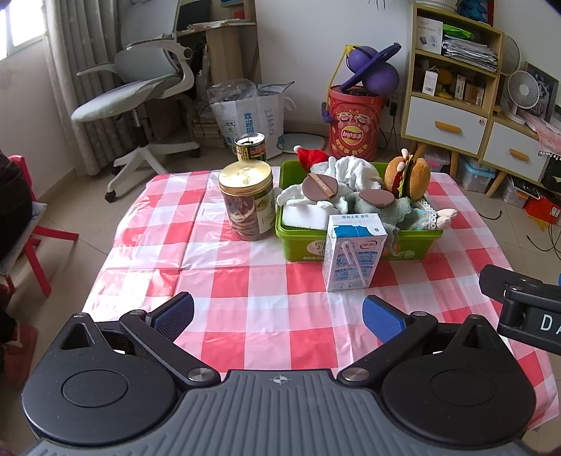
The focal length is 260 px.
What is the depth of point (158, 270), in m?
0.395
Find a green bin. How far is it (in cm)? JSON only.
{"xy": [302, 244], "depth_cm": 36.2}
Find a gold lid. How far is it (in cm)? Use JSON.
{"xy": [250, 176], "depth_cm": 37.7}
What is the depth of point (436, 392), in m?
0.046
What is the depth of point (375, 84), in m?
0.907
